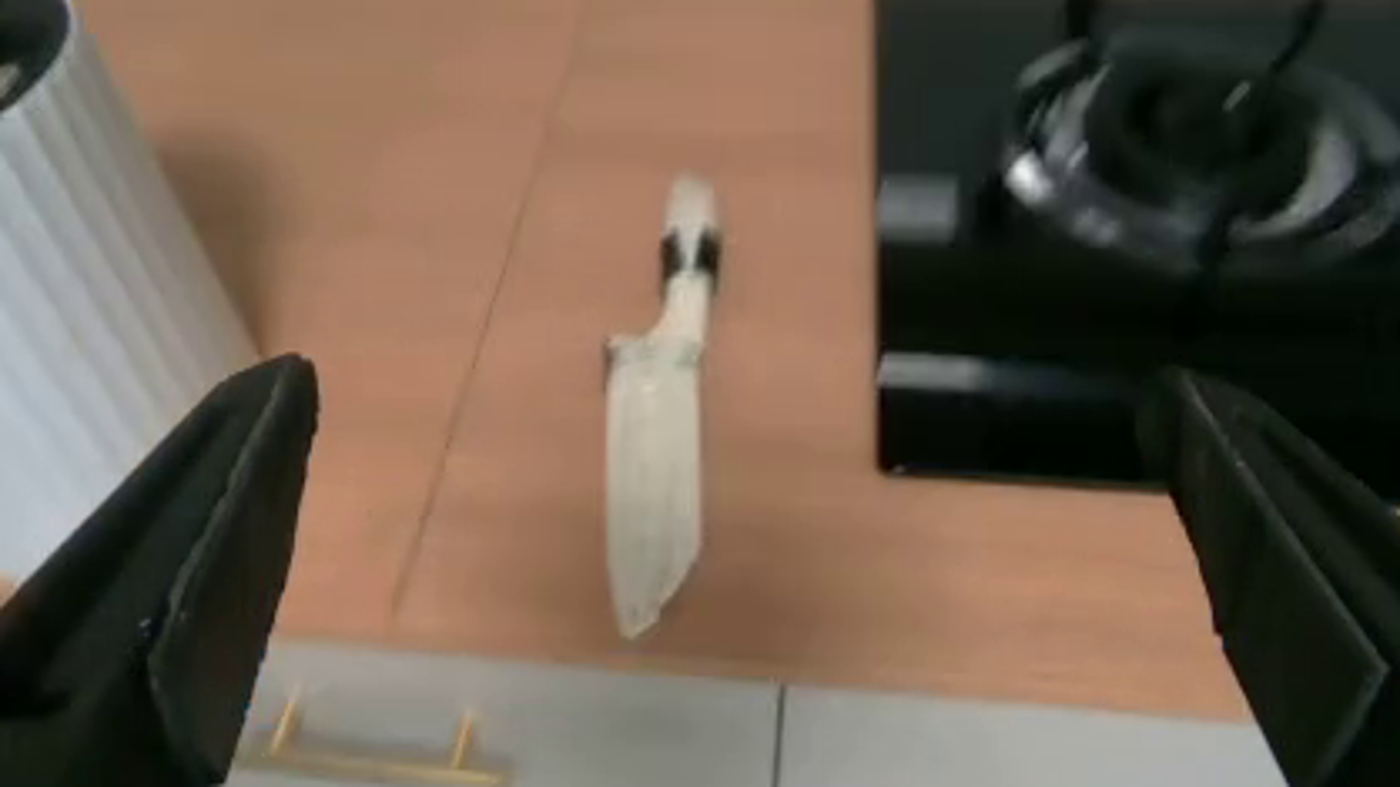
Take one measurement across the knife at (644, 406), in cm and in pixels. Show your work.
Physical size ≈ 4.5 cm
Endpoints: (604, 404), (700, 411)
Apparent size = √((700 - 604)² + (411 - 404)²) = 96 px
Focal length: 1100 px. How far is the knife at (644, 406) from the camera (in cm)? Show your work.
Depth = focal length × physical size / apparent size = 1100 × 4.5 / 96 = 51.6 cm
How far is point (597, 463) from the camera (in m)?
0.499
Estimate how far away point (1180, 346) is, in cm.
51.5
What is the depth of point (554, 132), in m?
0.645
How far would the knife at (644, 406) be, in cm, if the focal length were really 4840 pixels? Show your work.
Depth = focal length × physical size / apparent size = 4840 × 4.5 / 96 = 226.9 cm
